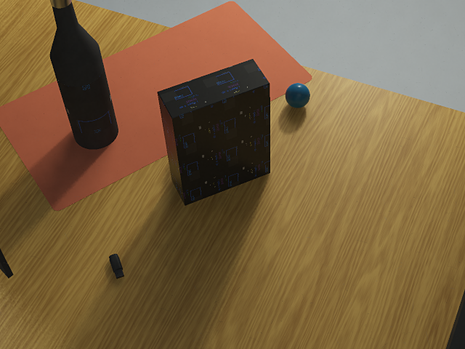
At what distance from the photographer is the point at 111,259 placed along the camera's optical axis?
3.854 feet

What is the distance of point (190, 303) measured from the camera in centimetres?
113.5

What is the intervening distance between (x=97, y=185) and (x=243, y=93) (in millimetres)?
317

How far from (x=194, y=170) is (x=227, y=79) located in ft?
0.501

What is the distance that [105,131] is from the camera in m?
1.299

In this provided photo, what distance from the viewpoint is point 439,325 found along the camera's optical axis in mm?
1098

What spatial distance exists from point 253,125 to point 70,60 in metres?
0.288

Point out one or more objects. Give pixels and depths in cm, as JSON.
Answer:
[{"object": "box", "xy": [217, 130], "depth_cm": 114.0}, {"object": "plug", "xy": [116, 265], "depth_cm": 116.7}]

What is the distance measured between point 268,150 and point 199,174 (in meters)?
0.117

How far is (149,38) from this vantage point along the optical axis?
1485 millimetres

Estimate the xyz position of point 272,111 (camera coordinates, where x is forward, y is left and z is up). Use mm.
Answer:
(1358, -70, 108)

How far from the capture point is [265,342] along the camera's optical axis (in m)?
1.093

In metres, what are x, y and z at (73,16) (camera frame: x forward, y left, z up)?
(1.133, 0.230, 0.228)

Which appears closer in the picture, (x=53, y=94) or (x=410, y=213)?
(x=410, y=213)

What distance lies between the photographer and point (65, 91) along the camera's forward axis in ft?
3.997

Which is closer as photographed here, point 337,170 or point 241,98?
point 241,98

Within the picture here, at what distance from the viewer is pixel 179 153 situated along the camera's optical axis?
1141mm

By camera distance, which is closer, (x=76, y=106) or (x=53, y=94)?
(x=76, y=106)
